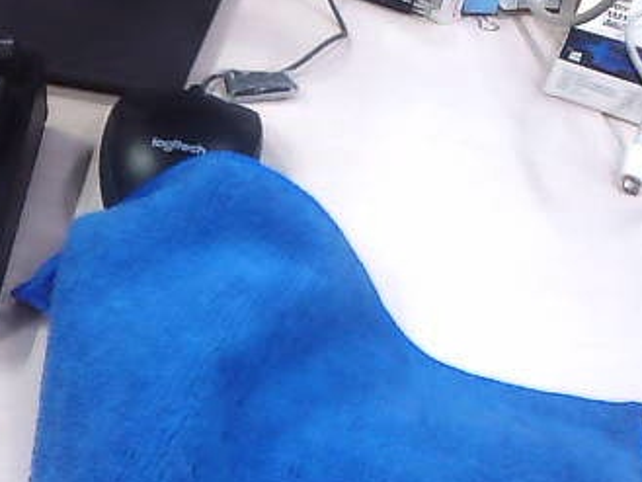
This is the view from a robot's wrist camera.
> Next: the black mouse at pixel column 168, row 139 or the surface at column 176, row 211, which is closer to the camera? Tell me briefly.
Going with the surface at column 176, row 211.
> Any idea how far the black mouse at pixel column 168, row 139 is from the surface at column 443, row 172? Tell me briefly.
5.6 inches or so.
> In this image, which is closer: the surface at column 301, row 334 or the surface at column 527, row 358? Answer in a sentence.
I'd say the surface at column 301, row 334.
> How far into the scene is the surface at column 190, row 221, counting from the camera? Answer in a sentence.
I'd estimate 9.9 inches.
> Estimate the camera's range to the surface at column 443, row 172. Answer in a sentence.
I'd say 16.2 inches.
